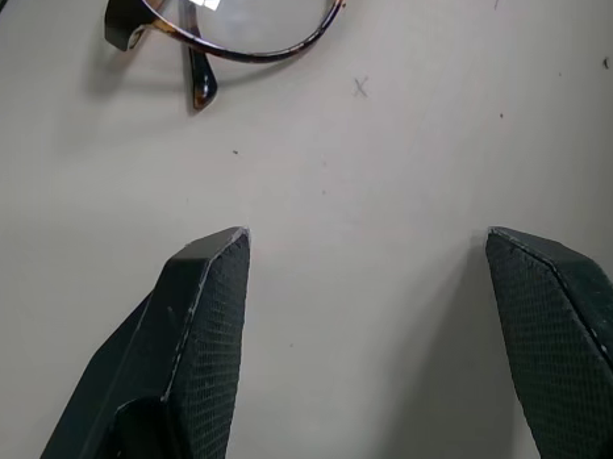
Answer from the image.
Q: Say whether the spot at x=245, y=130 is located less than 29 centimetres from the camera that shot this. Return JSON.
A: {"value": true}
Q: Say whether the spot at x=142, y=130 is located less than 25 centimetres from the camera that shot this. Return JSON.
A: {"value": true}
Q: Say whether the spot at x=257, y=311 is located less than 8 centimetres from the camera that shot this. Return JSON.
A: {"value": false}
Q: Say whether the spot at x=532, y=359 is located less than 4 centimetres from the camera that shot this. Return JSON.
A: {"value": false}
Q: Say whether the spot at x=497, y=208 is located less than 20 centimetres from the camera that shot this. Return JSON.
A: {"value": true}
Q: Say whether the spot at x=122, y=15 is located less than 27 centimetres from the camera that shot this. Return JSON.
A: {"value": true}
